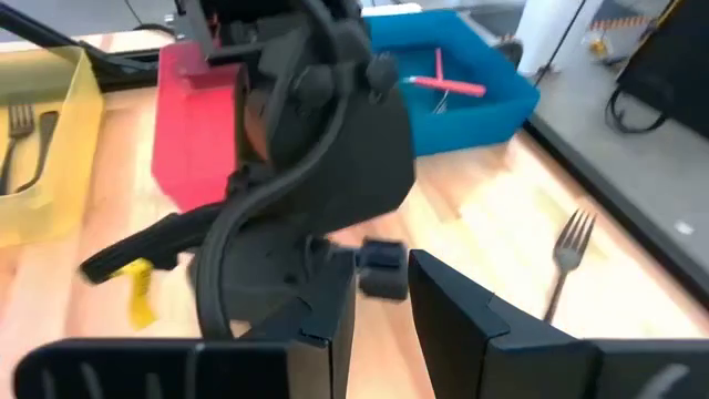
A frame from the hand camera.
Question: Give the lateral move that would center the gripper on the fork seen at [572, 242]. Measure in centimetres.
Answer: right: 21.2

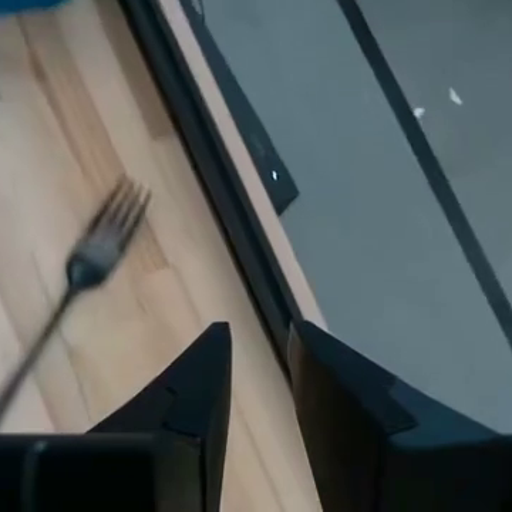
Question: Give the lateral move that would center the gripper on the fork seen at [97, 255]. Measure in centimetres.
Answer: left: 8.2

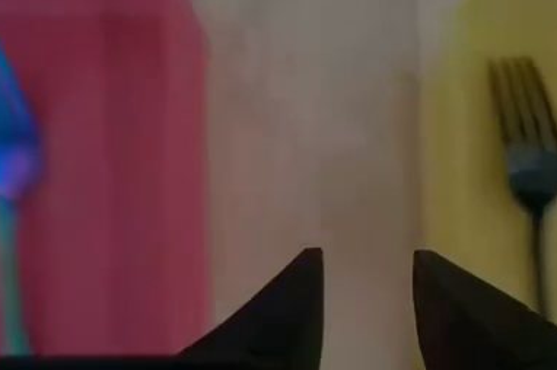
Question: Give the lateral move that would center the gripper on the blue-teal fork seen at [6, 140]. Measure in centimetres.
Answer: left: 15.3

